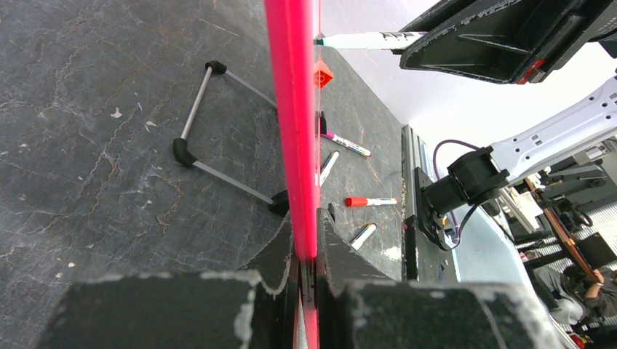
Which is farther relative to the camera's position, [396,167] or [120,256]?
[396,167]

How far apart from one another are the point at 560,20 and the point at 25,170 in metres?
0.32

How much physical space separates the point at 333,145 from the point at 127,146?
0.29m

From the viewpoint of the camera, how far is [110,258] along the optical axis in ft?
0.61

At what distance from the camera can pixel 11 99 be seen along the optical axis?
19.1cm

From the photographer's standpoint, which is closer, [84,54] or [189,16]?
[84,54]

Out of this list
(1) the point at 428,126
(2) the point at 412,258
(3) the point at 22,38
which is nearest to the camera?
(3) the point at 22,38

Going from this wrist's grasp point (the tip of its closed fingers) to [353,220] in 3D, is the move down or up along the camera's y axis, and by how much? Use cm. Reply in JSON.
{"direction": "down", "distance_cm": 3.8}

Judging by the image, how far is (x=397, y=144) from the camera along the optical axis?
705mm

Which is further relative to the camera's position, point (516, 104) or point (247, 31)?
point (516, 104)

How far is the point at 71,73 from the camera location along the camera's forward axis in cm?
22.9

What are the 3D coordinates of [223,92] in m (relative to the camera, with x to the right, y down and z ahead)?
(-0.099, -0.092, 0.345)

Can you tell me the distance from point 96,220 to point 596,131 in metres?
0.61

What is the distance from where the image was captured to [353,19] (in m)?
0.73

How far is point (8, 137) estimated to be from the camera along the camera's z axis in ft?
0.59

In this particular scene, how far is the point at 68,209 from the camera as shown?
0.18 metres

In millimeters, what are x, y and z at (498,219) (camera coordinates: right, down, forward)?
(621, 145, 1051)

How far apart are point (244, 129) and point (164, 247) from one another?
0.534ft

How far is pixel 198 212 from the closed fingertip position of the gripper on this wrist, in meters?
0.13

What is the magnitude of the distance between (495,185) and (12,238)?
1.887ft

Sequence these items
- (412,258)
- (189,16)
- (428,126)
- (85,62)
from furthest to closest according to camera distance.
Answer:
(428,126)
(412,258)
(189,16)
(85,62)

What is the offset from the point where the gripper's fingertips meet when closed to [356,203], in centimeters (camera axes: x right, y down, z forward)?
(5.8, 1.8, 26.5)

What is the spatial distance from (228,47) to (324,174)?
204 millimetres

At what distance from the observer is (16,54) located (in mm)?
207

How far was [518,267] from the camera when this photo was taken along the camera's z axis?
892 mm

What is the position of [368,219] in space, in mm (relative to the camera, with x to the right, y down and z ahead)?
(74, 60, 429)

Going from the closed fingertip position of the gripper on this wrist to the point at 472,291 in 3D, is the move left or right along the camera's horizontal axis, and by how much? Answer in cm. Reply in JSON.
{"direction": "right", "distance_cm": 1.9}
